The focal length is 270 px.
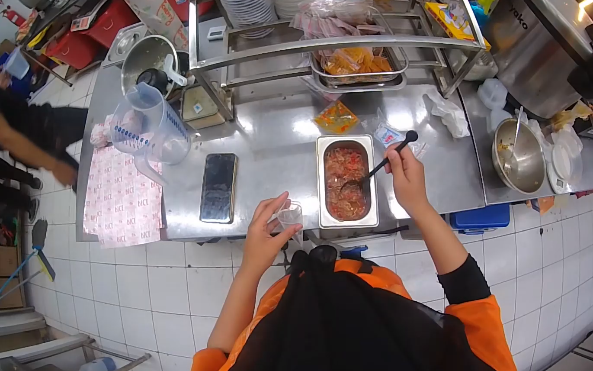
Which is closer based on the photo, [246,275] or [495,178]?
[246,275]

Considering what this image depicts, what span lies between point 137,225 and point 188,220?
0.16 meters

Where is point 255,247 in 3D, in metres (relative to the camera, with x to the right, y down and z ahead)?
(-0.067, 0.101, 0.422)

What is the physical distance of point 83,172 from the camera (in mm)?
655

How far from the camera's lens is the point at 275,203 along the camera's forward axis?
449mm

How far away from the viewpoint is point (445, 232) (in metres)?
0.39

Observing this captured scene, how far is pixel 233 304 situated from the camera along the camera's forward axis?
1.381ft

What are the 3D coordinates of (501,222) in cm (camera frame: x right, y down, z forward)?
(84.4, 14.3, 84.0)

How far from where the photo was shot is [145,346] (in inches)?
53.54

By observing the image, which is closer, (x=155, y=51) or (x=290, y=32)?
(x=155, y=51)

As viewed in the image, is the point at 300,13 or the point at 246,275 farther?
the point at 300,13

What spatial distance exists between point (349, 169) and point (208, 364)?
440mm

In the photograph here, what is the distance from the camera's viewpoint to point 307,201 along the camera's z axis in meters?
0.61

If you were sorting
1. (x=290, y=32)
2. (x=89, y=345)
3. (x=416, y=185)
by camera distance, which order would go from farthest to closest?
(x=89, y=345), (x=290, y=32), (x=416, y=185)

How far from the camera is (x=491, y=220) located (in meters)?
0.84

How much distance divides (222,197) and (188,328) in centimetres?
121.4

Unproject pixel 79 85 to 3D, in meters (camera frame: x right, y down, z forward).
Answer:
(-2.235, -1.073, 1.921)

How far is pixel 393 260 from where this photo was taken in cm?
134.7

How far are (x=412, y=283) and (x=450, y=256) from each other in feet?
3.76

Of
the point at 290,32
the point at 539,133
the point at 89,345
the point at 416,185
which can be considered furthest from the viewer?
the point at 89,345

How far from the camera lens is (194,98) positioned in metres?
0.60

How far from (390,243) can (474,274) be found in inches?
40.12

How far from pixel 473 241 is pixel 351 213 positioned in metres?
1.26
